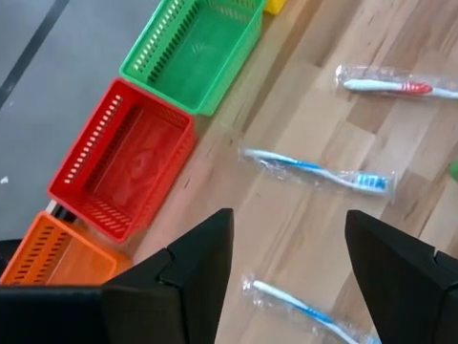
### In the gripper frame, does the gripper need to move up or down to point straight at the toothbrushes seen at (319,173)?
down

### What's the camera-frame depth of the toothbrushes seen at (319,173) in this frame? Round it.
approx. 0.34 m

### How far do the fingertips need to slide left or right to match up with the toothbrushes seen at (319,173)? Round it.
right 0.05 m

